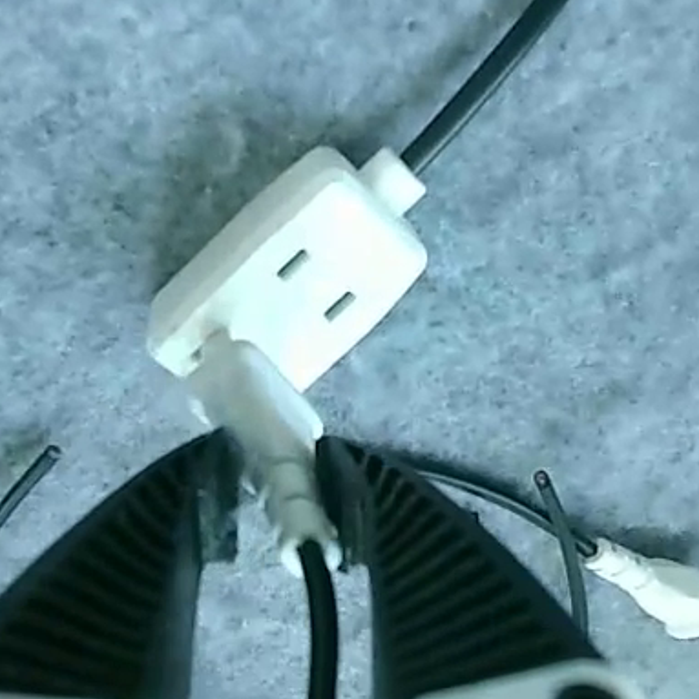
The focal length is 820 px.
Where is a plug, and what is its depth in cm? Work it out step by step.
Pixel: (320, 254)
Opposite edges: (235, 216), (357, 340)
Size in pixels = √((357 - 235)² + (340 - 216)²) = 174 px
True size ≈ 3.0 cm
Depth = focal length · true size / size in pixels = 820 · 3.0 / 174 = 14.1 cm
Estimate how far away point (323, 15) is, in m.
0.12
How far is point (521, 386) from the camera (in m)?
0.15
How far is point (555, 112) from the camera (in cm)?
13.1
